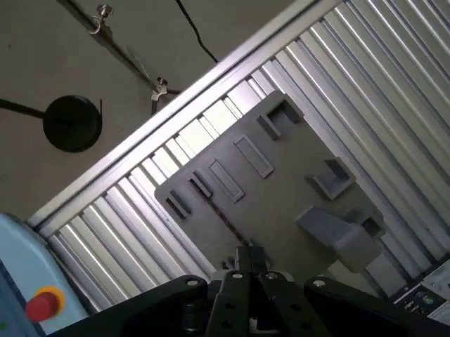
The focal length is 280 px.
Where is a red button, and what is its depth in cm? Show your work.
Pixel: (43, 307)
Edges: (36, 296), (48, 318)
Apparent size = sqrt((48 - 36)^2 + (318 - 296)^2) = 25 px
Real size ≈ 2.8 cm
Distance from the camera = focal length * real size / apparent size = 280 * 2.8 / 25 = 31.4 cm
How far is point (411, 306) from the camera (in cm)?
32.6
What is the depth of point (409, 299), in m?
0.337
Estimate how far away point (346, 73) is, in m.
0.352
